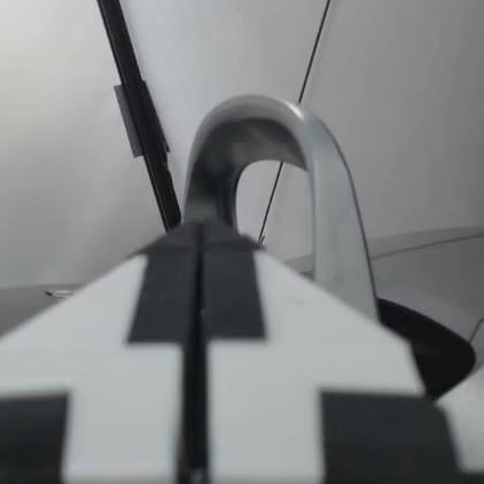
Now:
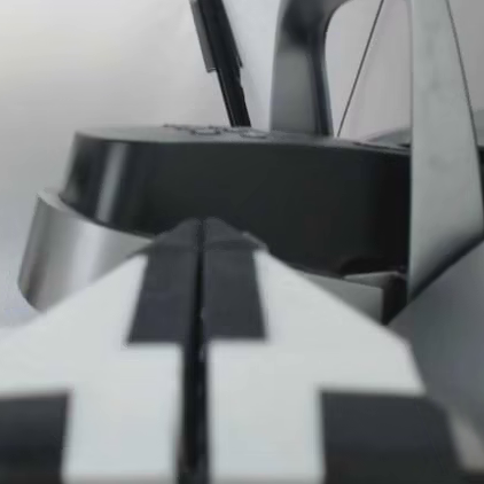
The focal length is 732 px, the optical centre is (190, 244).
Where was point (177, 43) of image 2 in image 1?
[103, 127]
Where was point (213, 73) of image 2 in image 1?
[140, 158]
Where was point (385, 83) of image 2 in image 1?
[308, 181]
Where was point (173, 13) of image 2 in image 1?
[99, 98]
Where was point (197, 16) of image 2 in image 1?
[123, 102]
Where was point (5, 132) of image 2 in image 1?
out of view
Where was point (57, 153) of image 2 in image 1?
out of view
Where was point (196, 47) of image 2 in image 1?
[123, 132]
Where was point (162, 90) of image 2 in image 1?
[89, 174]
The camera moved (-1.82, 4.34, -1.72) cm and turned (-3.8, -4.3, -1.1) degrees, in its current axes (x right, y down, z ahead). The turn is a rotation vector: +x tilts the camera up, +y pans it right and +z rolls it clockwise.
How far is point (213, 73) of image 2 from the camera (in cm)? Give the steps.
Same point in image 1: (140, 158)
Lens distortion: small
Corrected for the turn = (140, 158) rotated by (3.8, 4.3, 1.1) degrees = (197, 108)
Shift in y = 108 - 73 = 35 px
Pixels from centre = 108 - 244 = -136 px
Depth = (focal length · move down - pixels from centre · move ahead) / shift = (732 · 4.34 - (-136) · (-1.72)) / 35 = (3176.88 - 233.92) / 35 = 2942.96 / 35 = 84.1 cm
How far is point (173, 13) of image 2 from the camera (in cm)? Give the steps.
Same point in image 1: (99, 98)
Lens distortion: small
Corrected for the turn = (99, 98) rotated by (3.8, 4.3, 1.1) degrees = (157, 47)
Shift in y = 47 - 13 = 34 px
Pixels from centre = 47 - 244 = -197 px
Depth = (focal length · move down - pixels from centre · move ahead) / shift = (732 · 4.34 - (-197) · (-1.72)) / 34 = (3176.88 - 338.84) / 34 = 2838.04 / 34 = 83.5 cm
